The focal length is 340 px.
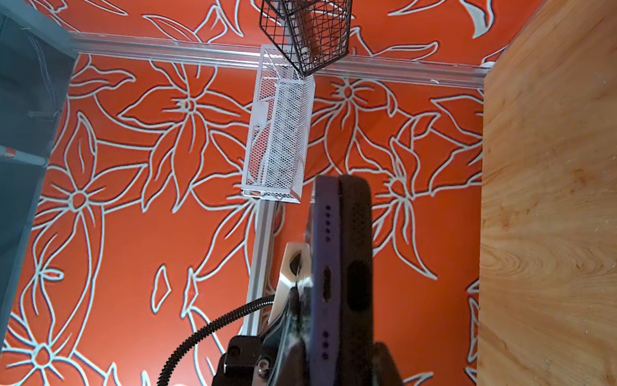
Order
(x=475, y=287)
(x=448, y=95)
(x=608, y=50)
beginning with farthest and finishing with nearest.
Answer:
1. (x=448, y=95)
2. (x=475, y=287)
3. (x=608, y=50)

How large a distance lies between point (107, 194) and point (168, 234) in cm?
16.5

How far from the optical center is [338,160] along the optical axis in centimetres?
71.8

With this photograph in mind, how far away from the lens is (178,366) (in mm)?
712

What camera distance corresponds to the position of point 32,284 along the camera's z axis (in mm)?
776

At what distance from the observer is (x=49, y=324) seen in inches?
29.93

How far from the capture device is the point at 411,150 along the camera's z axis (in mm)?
697

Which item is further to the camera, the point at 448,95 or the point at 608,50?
the point at 448,95

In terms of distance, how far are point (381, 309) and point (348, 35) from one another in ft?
1.587

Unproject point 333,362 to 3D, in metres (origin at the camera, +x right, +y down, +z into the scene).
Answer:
(0.006, 0.034, 0.076)

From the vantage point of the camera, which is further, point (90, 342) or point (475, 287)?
point (90, 342)

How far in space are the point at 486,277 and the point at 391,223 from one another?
7.81 inches

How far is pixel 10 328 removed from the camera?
30.34 inches

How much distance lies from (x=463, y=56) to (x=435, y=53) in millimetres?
57

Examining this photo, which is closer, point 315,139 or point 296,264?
point 296,264

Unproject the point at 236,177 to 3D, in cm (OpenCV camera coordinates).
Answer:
(-15.0, -3.6, 74.2)

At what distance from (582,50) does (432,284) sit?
0.457 metres

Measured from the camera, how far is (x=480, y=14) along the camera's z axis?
51.6 cm

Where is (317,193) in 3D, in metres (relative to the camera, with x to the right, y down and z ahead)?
(0.003, 0.000, 0.087)

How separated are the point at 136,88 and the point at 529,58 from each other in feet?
2.625

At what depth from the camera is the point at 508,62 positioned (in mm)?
527

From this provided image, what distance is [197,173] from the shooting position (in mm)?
755

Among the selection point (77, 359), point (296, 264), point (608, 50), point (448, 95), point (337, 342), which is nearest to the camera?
point (337, 342)
